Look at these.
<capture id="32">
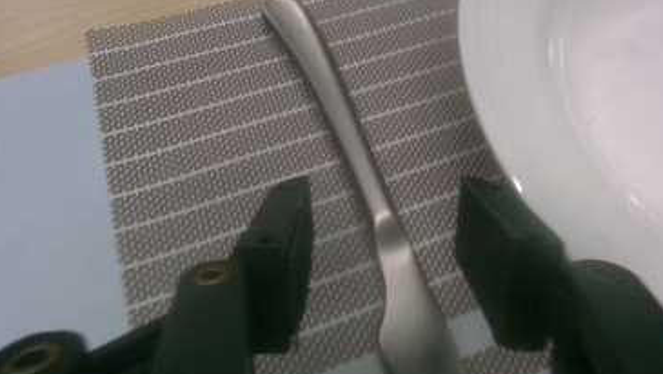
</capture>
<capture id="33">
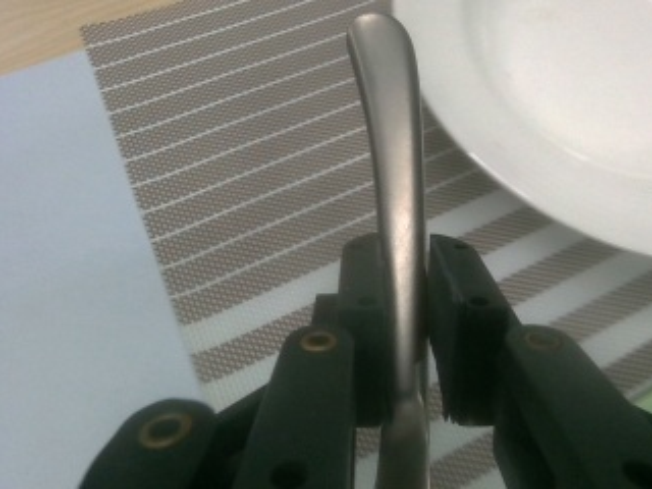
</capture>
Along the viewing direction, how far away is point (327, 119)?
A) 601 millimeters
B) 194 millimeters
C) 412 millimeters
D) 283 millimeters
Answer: B
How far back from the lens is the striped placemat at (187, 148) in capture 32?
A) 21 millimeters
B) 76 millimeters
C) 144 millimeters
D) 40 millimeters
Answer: C
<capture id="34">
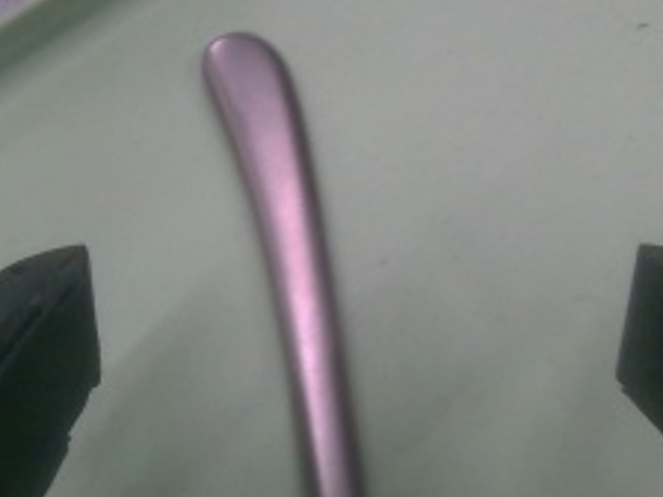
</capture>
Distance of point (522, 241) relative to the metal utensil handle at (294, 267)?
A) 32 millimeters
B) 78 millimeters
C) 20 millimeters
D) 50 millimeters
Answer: D
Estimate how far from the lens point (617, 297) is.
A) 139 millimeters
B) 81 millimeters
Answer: A
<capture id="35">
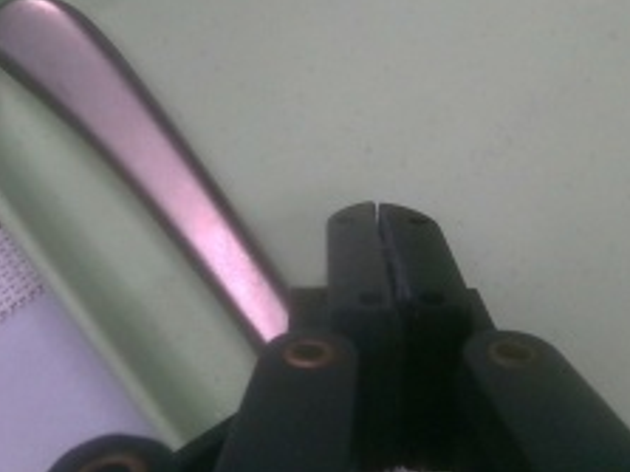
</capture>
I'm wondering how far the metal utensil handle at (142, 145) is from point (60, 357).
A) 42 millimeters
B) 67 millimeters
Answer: A
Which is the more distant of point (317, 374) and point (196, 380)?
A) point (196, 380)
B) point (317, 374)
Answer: A
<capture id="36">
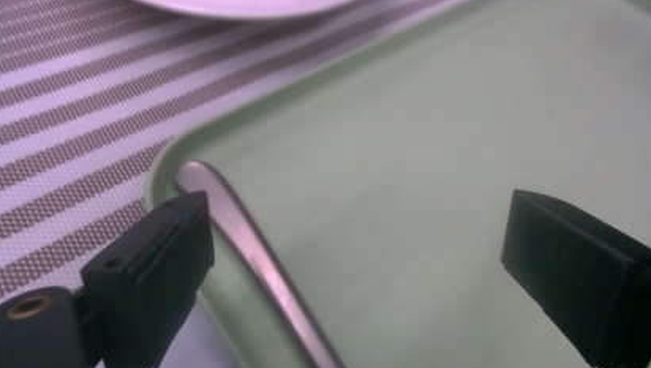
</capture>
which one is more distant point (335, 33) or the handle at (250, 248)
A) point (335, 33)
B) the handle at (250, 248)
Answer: A
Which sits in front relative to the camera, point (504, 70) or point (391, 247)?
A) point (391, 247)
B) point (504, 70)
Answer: A
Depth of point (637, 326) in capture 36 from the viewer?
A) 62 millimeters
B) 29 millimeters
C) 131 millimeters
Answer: A
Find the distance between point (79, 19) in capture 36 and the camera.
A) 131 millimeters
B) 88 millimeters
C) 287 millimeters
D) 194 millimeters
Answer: D
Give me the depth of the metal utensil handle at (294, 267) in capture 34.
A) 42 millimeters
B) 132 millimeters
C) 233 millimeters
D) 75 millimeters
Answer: B
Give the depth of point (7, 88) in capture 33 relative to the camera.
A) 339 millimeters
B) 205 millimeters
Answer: B
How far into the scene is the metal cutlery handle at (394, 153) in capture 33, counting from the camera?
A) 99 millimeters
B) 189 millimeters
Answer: A
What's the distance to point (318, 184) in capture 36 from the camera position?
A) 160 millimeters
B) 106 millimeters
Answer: A
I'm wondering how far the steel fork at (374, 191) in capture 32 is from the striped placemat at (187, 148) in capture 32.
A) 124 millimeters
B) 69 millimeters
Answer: B
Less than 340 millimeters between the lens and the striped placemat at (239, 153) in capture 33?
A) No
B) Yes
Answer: B
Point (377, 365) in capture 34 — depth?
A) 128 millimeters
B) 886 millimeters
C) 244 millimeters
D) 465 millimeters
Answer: A
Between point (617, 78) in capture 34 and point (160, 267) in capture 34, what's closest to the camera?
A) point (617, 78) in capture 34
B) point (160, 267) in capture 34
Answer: B
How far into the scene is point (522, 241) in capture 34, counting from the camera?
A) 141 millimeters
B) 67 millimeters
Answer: A
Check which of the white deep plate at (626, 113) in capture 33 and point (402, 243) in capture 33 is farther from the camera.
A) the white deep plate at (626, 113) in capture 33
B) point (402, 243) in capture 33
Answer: A
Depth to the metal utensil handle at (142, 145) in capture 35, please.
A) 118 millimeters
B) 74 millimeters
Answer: A
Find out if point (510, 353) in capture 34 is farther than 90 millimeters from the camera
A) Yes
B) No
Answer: A
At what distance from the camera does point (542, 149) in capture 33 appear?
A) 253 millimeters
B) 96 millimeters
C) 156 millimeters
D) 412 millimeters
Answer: C
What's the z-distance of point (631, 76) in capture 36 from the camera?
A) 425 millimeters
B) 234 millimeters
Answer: B
